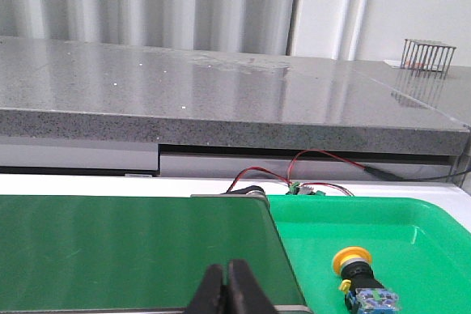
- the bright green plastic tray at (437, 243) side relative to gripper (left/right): right
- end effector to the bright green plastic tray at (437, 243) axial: 12 inches
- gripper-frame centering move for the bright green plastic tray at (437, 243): 9 inches to the right / 6 inches down
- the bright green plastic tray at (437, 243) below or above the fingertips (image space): above
